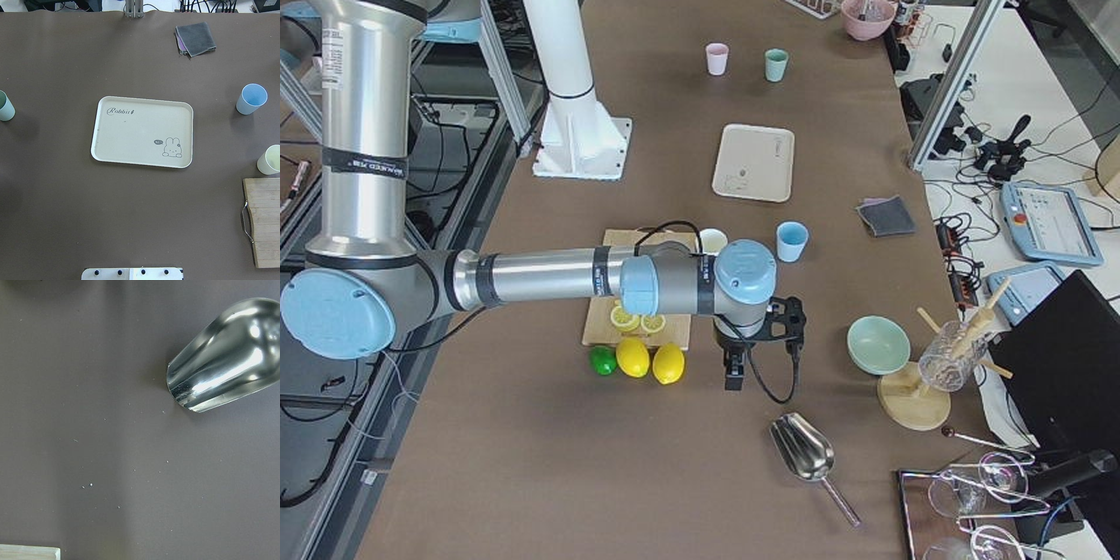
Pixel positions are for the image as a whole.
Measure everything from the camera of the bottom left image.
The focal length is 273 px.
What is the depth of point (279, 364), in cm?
30.0
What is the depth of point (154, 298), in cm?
34.5
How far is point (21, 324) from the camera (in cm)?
36.2
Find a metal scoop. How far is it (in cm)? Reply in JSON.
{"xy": [235, 353], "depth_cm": 31.0}
